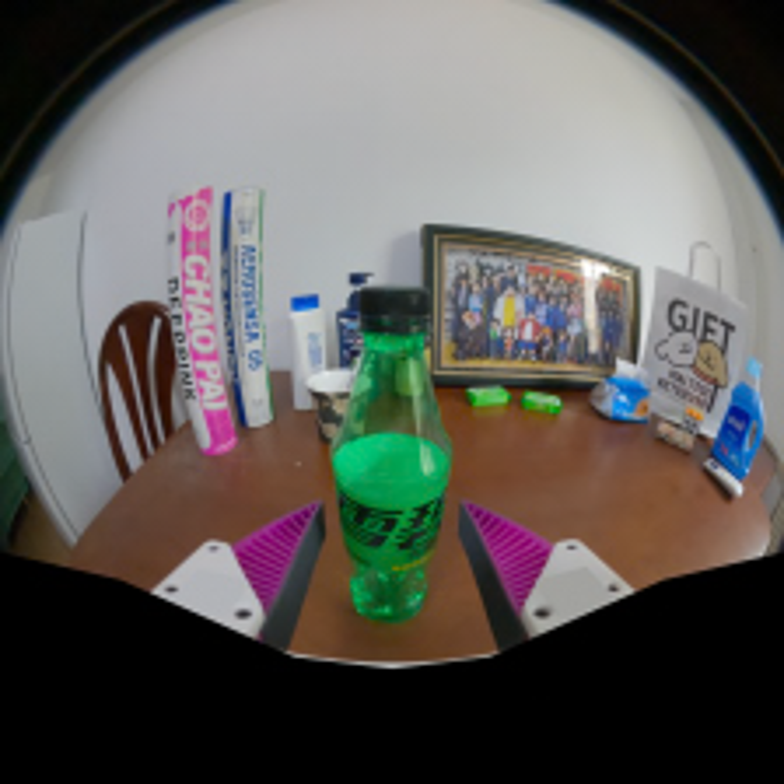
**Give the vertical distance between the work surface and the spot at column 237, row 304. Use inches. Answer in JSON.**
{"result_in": 8.3}

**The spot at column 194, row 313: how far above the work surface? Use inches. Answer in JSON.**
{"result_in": 8.5}

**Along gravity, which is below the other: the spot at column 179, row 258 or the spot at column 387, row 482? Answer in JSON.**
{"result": "spot at column 387, row 482"}

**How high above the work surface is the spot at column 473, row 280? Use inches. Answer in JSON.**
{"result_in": 9.3}

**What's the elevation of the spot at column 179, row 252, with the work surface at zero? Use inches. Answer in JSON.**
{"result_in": 11.8}

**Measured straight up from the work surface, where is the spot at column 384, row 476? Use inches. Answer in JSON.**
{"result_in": 6.7}

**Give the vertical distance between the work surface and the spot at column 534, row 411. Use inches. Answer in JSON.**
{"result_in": 0.0}

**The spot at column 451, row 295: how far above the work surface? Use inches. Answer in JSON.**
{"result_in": 7.8}

